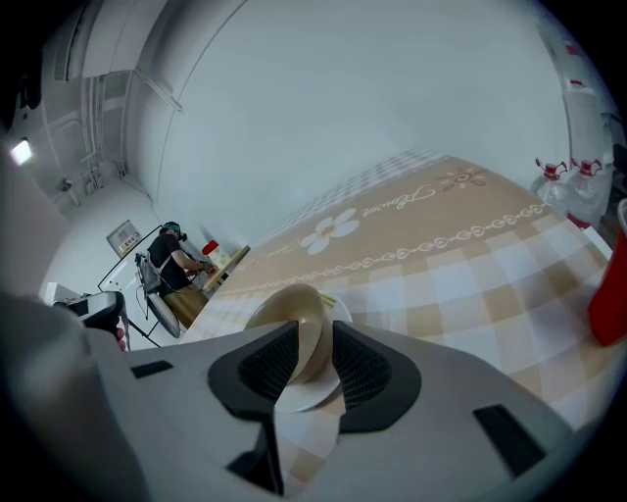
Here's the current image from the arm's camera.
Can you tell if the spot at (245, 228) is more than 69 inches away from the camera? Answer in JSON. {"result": false}
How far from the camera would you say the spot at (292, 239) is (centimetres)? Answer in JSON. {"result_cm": 50.7}
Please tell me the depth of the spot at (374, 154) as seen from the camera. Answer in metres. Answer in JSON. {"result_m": 0.645}
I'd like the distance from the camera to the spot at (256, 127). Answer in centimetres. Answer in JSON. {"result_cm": 71.6}
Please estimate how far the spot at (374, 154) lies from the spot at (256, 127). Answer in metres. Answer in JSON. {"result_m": 0.710}
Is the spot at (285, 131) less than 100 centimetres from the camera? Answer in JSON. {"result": true}
